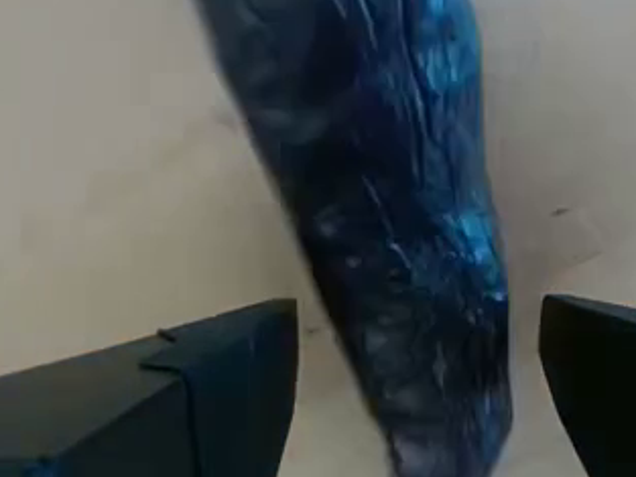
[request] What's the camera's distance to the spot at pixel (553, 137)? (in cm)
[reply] 11 centimeters
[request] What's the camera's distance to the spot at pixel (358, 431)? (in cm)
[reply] 13 centimeters
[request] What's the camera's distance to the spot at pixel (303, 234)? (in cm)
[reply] 10 centimeters
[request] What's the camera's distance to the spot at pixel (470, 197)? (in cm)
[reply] 10 centimeters
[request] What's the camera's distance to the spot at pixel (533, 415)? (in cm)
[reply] 12 centimeters
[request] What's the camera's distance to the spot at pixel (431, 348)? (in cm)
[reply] 10 centimeters
